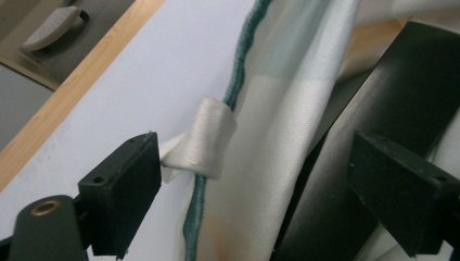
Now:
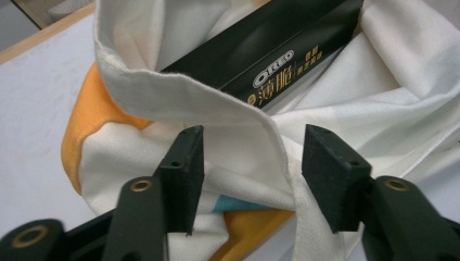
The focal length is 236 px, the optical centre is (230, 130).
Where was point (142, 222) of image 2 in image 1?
on the gripper
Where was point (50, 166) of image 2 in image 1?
out of view
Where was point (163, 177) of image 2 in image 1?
on the gripper
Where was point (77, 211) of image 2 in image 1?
out of view
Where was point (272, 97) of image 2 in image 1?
hidden
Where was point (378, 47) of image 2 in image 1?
out of view
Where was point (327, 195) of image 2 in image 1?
on the gripper
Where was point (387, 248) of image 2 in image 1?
on the gripper
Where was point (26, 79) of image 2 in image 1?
hidden
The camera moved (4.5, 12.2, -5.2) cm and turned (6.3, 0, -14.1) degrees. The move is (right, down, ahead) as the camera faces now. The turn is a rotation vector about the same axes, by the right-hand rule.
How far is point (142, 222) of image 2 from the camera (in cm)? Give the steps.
Same point in image 1: it moves with the camera, so can't triangulate
Depth by eye ≈ 5.4 cm
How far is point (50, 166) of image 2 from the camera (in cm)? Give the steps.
Same point in image 1: out of view, so can't triangulate
Depth by eye ≈ 22.0 cm
